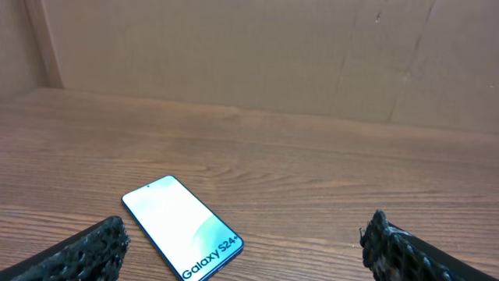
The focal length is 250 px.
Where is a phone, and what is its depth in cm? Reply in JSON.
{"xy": [196, 243], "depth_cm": 27.0}
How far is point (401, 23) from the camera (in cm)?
51.8
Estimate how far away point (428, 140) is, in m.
0.55
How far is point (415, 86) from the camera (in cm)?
57.6
